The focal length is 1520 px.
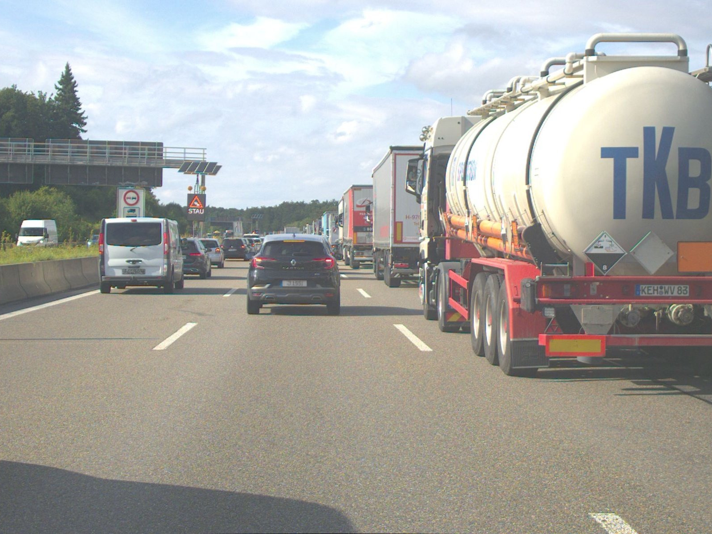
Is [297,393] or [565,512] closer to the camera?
[565,512]

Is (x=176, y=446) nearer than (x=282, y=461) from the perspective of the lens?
No

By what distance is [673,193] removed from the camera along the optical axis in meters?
14.5

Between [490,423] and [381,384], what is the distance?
3.33 m

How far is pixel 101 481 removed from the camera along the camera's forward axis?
31.2 ft

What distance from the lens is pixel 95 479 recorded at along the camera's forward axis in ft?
31.3

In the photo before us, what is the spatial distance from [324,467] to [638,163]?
19.1 feet

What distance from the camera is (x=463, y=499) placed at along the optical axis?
8930 millimetres

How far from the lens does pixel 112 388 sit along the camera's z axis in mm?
15045

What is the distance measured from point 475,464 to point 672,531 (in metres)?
2.39

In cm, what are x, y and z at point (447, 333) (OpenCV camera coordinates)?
(141, 102, 2375)

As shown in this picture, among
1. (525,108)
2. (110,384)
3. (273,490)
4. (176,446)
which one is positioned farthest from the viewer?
(525,108)

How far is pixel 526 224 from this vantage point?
18186 millimetres

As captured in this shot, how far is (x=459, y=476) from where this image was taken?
9.75 metres

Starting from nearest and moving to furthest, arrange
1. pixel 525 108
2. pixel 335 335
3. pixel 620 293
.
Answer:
1. pixel 620 293
2. pixel 525 108
3. pixel 335 335

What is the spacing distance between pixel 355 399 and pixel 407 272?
30.6 meters

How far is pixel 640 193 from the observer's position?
1451cm

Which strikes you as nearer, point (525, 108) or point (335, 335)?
point (525, 108)

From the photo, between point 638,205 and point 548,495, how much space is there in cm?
605

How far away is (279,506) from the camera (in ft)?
28.4

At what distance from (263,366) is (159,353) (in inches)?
95.2

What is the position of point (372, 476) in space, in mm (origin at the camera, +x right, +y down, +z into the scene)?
(107, 1331, 9738)

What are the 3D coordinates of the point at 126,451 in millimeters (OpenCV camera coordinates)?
(-1603, 1279, 10614)
